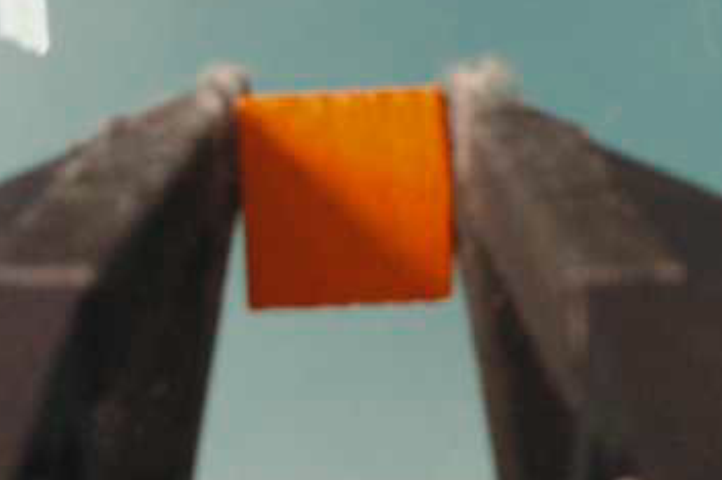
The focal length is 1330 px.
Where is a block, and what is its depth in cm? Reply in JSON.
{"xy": [344, 199], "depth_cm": 15.1}
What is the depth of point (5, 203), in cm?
10.6
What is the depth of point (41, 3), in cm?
32.0
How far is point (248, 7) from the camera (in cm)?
31.9
